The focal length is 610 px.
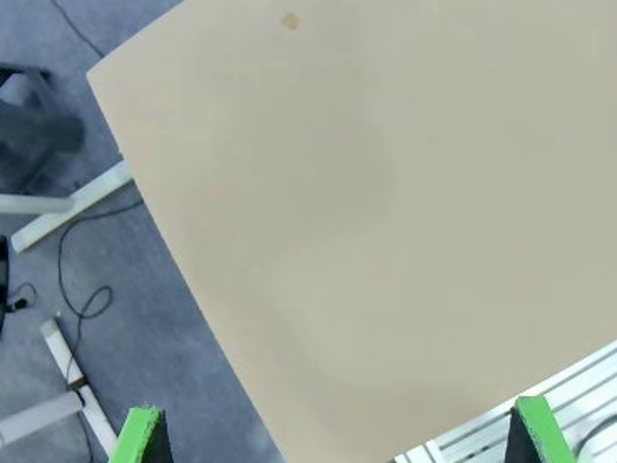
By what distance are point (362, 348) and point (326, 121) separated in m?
0.255

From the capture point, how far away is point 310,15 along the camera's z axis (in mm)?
674

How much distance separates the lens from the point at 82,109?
1737 mm

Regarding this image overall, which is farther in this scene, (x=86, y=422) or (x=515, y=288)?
(x=86, y=422)

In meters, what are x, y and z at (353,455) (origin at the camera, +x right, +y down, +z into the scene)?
(0.050, 0.255, 0.658)

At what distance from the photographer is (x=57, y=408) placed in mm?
1542

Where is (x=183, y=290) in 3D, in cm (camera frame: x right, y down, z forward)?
(-35.1, 16.2, 166.6)

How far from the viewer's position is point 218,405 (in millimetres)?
1649

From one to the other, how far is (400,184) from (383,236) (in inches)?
2.33

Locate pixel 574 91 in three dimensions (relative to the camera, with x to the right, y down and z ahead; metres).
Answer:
(0.290, -0.157, 0.611)

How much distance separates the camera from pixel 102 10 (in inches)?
67.79

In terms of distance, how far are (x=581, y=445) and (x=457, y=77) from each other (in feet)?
1.667

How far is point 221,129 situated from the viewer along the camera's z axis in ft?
2.281

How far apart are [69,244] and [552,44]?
1.527m

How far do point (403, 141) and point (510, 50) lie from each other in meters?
0.159

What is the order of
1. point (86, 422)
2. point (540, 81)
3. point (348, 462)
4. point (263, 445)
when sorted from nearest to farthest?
1. point (540, 81)
2. point (348, 462)
3. point (263, 445)
4. point (86, 422)

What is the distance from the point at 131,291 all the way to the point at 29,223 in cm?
43.2

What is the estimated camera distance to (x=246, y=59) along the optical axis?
68.9 cm

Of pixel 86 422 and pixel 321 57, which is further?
pixel 86 422

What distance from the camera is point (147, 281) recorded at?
1.690 meters

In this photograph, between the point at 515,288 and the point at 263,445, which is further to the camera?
the point at 263,445

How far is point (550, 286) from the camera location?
24.23 inches

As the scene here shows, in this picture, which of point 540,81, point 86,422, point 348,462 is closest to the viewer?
point 540,81
